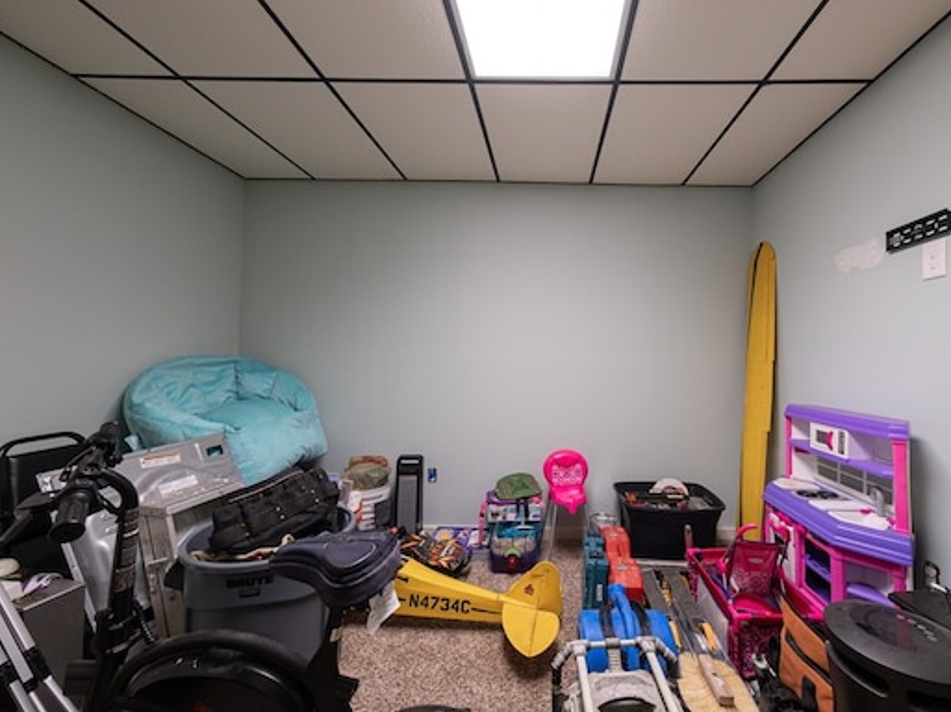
Depth check: which is nearer the camera, the black plastic crate at pixel column 666, row 520 or the black bag at pixel column 275, row 512?
A. the black plastic crate B. the black bag
Answer:
B
What depth does the camera see point column 316, row 353 at?
A. 63 cm B. 33 cm C. 239 cm D. 123 cm
Answer:
C
Of the two, point column 612, row 319 and point column 134, row 405, which is closest to the camera?
A. point column 134, row 405 B. point column 612, row 319
Answer:
A
How far does the camera sit from the yellow toy airplane at pixel column 488, row 605?
A. 98 cm B. 167 cm C. 285 cm D. 58 cm
Answer:
B
Depth reading at point column 377, row 290?
A. 115 cm B. 56 cm C. 238 cm D. 27 cm
Answer:
C
Could you work out the distance between point column 612, row 319 and the yellow toy airplane at pixel column 488, row 605?
A. 231 cm B. 86 cm C. 141 cm D. 379 cm
Answer:
C
